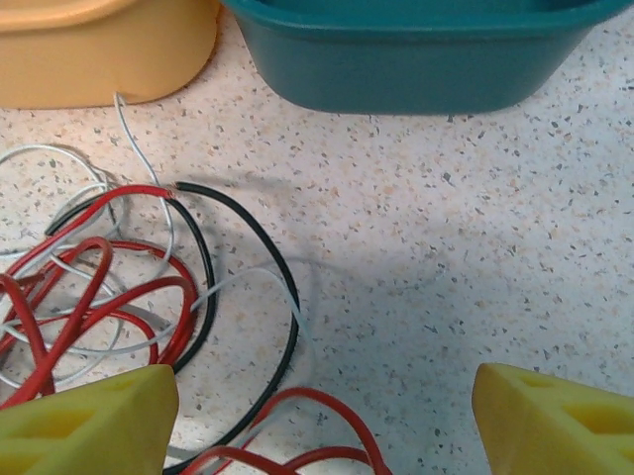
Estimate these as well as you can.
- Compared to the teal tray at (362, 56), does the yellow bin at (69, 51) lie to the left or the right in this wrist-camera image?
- Left.
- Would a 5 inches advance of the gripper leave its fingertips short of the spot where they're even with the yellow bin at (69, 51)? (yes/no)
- No.
